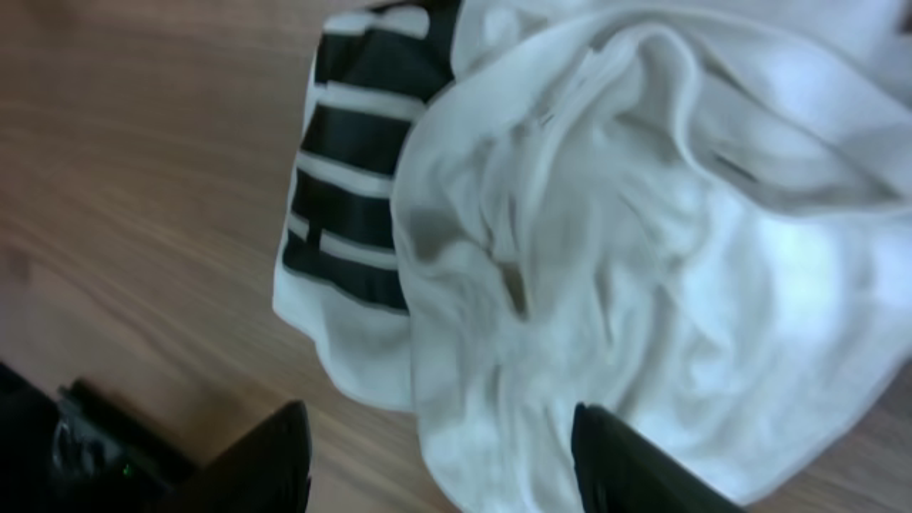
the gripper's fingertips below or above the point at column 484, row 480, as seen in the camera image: Above.
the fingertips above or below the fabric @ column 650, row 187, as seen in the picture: Below.
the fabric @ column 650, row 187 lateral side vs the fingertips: Right.
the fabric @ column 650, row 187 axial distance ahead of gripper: 64 millimeters.
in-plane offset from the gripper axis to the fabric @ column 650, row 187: 60 millimeters right and 32 millimeters up.
